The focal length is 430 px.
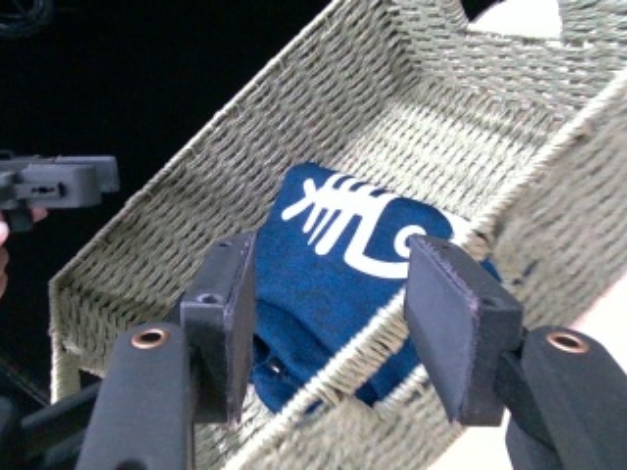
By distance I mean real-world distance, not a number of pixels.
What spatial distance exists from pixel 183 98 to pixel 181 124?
0.053 m

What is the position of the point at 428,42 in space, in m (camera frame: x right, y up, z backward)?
(0.099, 0.168, -0.375)

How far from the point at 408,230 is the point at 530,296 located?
85 mm

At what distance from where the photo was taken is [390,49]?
1.315 feet

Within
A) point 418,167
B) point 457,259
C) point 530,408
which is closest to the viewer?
point 530,408

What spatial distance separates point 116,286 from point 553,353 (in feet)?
1.221

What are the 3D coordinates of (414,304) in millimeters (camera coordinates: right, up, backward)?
(22, -16, -97)

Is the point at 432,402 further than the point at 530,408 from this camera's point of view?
Yes

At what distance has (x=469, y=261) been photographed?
8.7 cm

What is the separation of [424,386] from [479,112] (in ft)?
0.838

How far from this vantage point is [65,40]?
0.734 metres

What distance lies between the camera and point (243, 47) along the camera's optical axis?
34.36 inches

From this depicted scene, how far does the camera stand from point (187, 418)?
5.2cm

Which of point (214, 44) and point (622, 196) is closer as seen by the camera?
point (622, 196)

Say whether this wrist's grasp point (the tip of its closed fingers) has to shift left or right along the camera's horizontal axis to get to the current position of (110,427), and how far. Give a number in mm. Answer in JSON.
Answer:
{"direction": "left", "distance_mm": 26}

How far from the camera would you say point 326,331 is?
0.263 meters

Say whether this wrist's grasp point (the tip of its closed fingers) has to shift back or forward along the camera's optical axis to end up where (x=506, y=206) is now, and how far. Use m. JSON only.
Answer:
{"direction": "forward", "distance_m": 0.053}

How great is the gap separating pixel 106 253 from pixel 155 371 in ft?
1.089

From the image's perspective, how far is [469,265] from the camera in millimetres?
85

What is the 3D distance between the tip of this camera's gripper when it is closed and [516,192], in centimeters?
9.3

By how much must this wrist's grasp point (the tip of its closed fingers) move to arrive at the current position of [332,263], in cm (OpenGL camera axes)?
(0.9, -1.2, -16.4)

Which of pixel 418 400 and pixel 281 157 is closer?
pixel 418 400

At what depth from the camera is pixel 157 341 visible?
66 mm

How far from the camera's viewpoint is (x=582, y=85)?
0.281 metres

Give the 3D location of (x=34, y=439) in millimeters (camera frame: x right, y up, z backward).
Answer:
(-40, -29, -59)

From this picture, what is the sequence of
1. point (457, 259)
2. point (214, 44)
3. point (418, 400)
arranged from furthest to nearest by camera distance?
1. point (214, 44)
2. point (418, 400)
3. point (457, 259)

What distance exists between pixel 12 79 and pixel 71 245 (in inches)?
13.57
